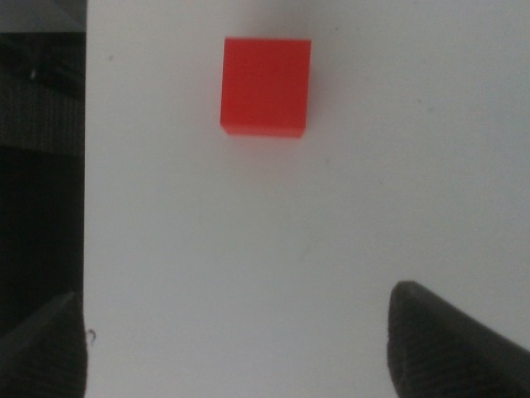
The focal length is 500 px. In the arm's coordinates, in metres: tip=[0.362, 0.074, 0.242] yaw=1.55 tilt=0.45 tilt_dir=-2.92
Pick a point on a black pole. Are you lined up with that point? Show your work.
Black pole: at (23, 61)
Going straight down, the gripper lands at: (273, 258)
Offset right in the picture ≈ -0.185 m
Offset up in the picture ≈ 0.157 m
Picture right, in the arm's axes = (cos(yaw), sin(yaw)) = (cos(1.55), sin(1.55)) = (0.021, 1.000)
Picture up, in the arm's axes = (-sin(yaw), cos(yaw)) = (-1.000, 0.021)
Move = offset right × picture right + offset up × picture up = -0.185 × (0.021, 1.000) + 0.157 × (-1.000, 0.021) = (-0.161, -0.182) m
New position = tip + move = (0.362, 0.074) + (-0.161, -0.182) = (0.201, -0.108) m
Length of the move = √((-0.161)² + (-0.182)²) = 0.243 m
Lined up (within 0.02 m)? 0.243 ≥ 0.02, so no
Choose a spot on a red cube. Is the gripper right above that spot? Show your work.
Red cube: at (266, 62)
Going straight down, the gripper lands at: (273, 258)
Offset right in the picture ≈ 0.004 m
Offset up in the picture ≈ 0.110 m
Picture right, in the arm's axes = (cos(yaw), sin(yaw)) = (cos(1.55), sin(1.55)) = (0.021, 1.000)
Picture up, in the arm's axes = (-sin(yaw), cos(yaw)) = (-1.000, 0.021)
Move = offset right × picture right + offset up × picture up = 0.004 × (0.021, 1.000) + 0.110 × (-1.000, 0.021) = (-0.110, 0.006) m
New position = tip + move = (0.362, 0.074) + (-0.110, 0.006) = (0.252, 0.080) m
Length of the move = √((-0.110)² + 0.006²) = 0.110 m
Lined up (within 0.02 m)? 0.110 ≥ 0.02, so no
